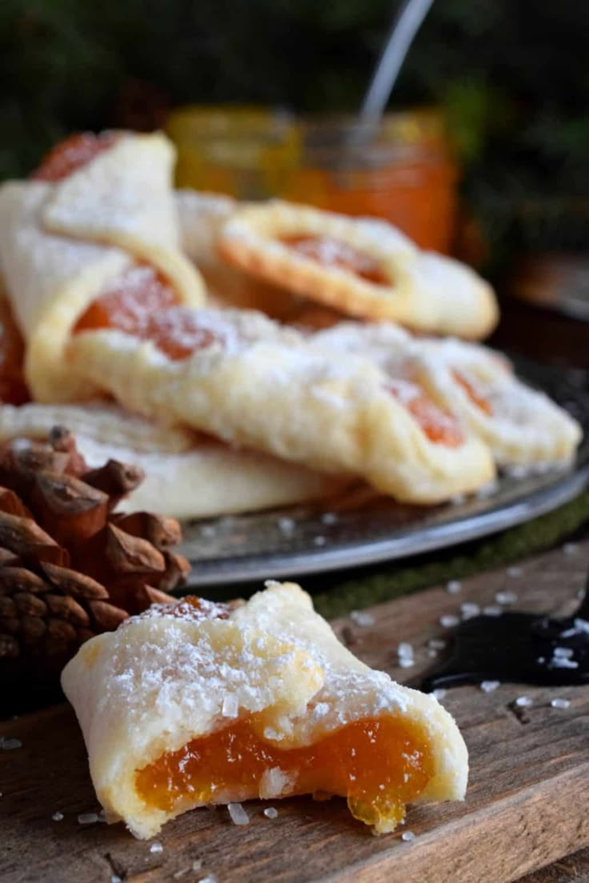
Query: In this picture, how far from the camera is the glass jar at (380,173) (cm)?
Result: 63.4
